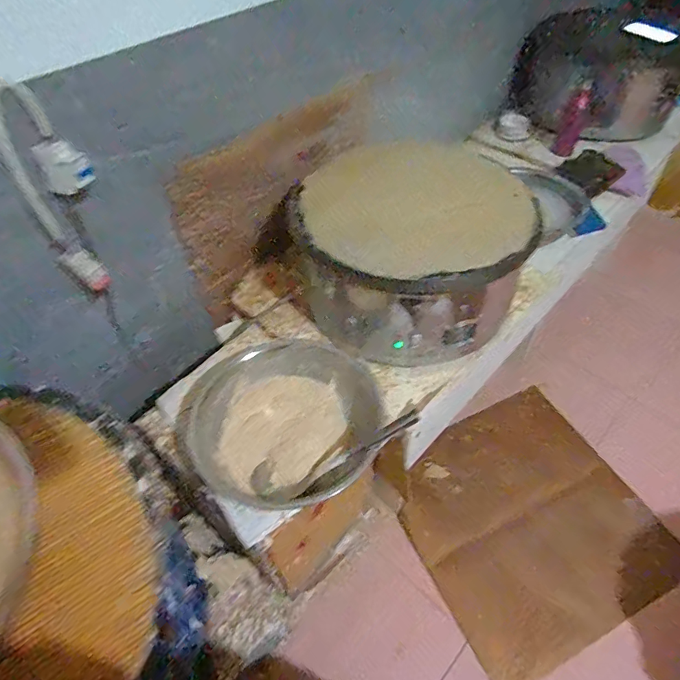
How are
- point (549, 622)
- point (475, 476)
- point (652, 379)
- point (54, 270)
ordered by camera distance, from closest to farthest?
point (54, 270) → point (549, 622) → point (475, 476) → point (652, 379)

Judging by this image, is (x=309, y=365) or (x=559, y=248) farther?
(x=559, y=248)

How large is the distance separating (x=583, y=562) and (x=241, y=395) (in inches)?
41.30

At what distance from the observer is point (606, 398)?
217.7 centimetres

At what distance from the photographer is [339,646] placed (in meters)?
1.27

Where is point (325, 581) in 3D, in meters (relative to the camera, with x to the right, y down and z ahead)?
(-0.043, 0.717, 1.387)

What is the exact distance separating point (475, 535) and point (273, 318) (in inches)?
35.55

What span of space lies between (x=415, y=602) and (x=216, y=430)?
0.83 meters

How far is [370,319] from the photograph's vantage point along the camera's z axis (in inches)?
41.14

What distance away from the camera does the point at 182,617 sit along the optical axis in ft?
3.01

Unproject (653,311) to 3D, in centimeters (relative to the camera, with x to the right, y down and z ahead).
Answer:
(143.3, -12.9, 213.8)

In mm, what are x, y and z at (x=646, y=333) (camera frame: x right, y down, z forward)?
(1382, -28, 2114)

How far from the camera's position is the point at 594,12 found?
5.069 feet

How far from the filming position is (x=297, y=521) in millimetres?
1070

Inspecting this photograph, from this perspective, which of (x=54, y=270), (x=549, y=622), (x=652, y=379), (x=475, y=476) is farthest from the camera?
(x=652, y=379)

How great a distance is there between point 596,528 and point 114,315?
55.73 inches

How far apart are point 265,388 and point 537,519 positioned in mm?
925

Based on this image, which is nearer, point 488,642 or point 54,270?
point 54,270

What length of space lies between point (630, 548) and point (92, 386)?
5.102ft

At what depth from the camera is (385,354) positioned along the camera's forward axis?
1.09m

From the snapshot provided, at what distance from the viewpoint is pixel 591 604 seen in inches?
48.19

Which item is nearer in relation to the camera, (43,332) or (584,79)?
(43,332)

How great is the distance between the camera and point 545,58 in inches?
63.83
